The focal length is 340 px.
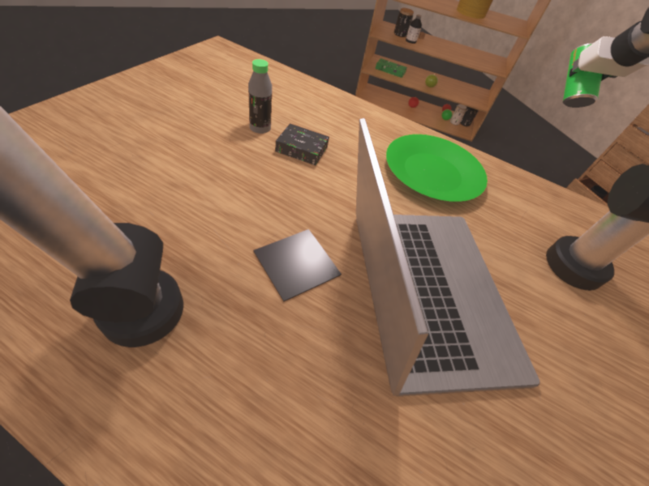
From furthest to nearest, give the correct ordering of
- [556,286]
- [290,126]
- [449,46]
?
[449,46], [290,126], [556,286]

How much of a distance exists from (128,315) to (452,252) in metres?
0.49

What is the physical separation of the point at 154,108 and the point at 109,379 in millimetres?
586

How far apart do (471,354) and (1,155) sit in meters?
0.54

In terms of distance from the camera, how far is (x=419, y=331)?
281 millimetres

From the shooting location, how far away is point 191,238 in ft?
1.80

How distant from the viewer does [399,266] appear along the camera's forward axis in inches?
12.77

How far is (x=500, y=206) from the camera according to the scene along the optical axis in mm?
714

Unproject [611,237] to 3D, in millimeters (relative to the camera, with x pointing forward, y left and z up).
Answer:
(537, -450, 8)

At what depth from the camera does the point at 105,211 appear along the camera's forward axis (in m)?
0.56

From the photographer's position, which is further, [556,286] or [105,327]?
[556,286]

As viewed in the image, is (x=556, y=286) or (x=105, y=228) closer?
(x=105, y=228)

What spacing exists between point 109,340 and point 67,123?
49.6 centimetres

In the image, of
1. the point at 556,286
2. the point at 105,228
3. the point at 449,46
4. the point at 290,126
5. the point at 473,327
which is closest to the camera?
the point at 105,228

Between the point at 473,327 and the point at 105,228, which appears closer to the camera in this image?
the point at 105,228

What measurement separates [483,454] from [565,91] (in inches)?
31.88

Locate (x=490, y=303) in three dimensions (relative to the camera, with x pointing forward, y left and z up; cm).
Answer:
(54.0, -26.1, -9.5)

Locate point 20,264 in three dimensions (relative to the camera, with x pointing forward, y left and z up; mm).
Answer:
(479, 424, -30)

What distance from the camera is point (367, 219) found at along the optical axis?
0.49 m

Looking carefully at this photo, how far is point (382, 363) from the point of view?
46.6 centimetres

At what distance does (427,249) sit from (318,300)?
8.49 inches

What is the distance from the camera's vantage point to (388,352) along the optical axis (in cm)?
42.9

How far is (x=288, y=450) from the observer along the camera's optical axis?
0.39 meters
